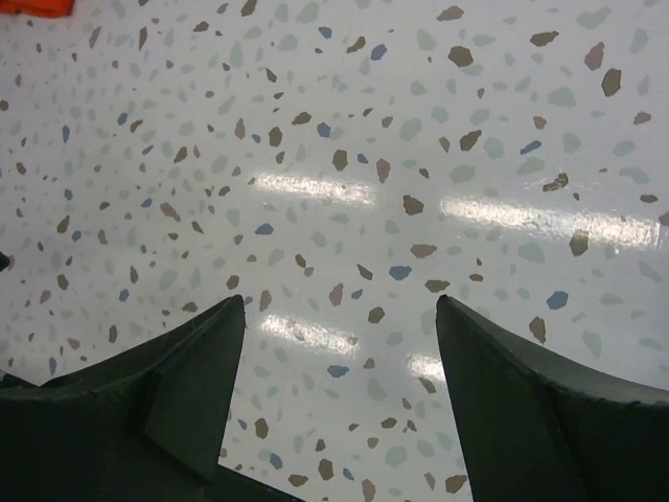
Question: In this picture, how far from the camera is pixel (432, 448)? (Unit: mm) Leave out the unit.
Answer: 332

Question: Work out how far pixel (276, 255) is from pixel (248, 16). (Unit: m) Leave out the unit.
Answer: 0.240

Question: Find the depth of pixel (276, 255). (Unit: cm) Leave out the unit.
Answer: 38.4

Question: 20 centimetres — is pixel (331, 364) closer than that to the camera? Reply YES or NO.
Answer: NO.

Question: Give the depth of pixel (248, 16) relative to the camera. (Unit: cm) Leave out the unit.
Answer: 40.3

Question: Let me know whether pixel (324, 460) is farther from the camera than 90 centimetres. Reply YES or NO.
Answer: NO.

